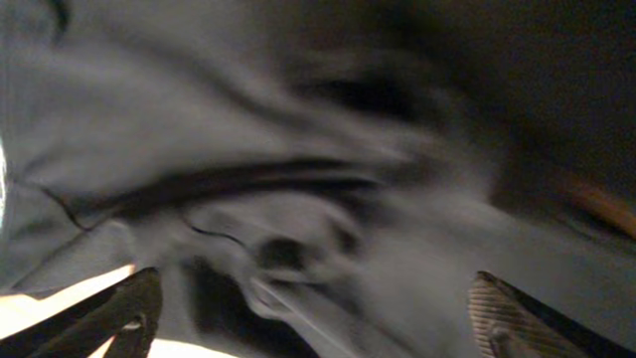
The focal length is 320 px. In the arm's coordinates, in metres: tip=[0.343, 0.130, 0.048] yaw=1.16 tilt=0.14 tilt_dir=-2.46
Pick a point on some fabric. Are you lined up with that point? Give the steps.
Fabric: at (305, 152)
Going straight down, the gripper lands at: (331, 208)
Error right in the picture ≈ -0.012 m
Error up in the picture ≈ 0.025 m
Picture right, in the arm's axes = (cos(yaw), sin(yaw)) = (cos(1.16), sin(1.16)) = (0.399, 0.917)
Picture up, in the arm's axes = (-sin(yaw), cos(yaw)) = (-0.917, 0.399)
Move = error right × picture right + error up × picture up = -0.012 × (0.399, 0.917) + 0.025 × (-0.917, 0.399) = (-0.028, -0.001) m
New position = tip + move = (0.343, 0.130) + (-0.028, -0.001) = (0.315, 0.129) m
Distance to move = √((-0.028)² + (-0.001)²) = 0.028 m
Lined up (within 0.02 m)? 0.028 ≥ 0.02, so no
